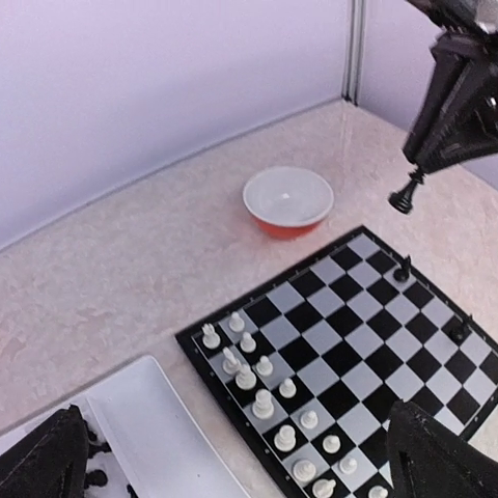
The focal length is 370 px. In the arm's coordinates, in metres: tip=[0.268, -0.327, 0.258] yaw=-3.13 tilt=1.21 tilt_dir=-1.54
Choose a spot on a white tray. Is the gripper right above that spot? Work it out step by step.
White tray: pixel (133, 409)
Going straight down, the gripper lands at: (252, 496)
Offset right in the picture ≈ -0.118 m
Offset up in the picture ≈ 0.088 m
Picture right, in the arm's axes = (cos(yaw), sin(yaw)) = (cos(-3.13), sin(-3.13)) = (-1.000, -0.012)
Picture up, in the arm's axes = (-sin(yaw), cos(yaw)) = (0.012, -1.000)
Move = offset right × picture right + offset up × picture up = -0.118 × (-1.000, -0.012) + 0.088 × (0.012, -1.000) = (0.119, -0.087) m
Goal = tip + move = (0.268, -0.327) + (0.119, -0.087) = (0.387, -0.414) m
Distance to move = √(0.119² + (-0.087)²) = 0.147 m
Lined up (within 0.02 m)? 0.147 ≥ 0.02, so no
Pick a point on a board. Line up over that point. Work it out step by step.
Board: pixel (361, 339)
Going straight down, the gripper lands at: (252, 496)
Offset right in the picture ≈ 0.122 m
Offset up in the picture ≈ 0.147 m
Picture right, in the arm's axes = (cos(yaw), sin(yaw)) = (cos(-3.13), sin(-3.13)) = (-1.000, -0.012)
Picture up, in the arm's axes = (-sin(yaw), cos(yaw)) = (0.012, -1.000)
Move = offset right × picture right + offset up × picture up = 0.122 × (-1.000, -0.012) + 0.147 × (0.012, -1.000) = (-0.120, -0.148) m
Goal = tip + move = (0.268, -0.327) + (-0.120, -0.148) = (0.148, -0.475) m
Distance to move = √((-0.120)² + (-0.148)²) = 0.191 m
Already lined up (within 0.02 m)? 0.191 ≥ 0.02, so no
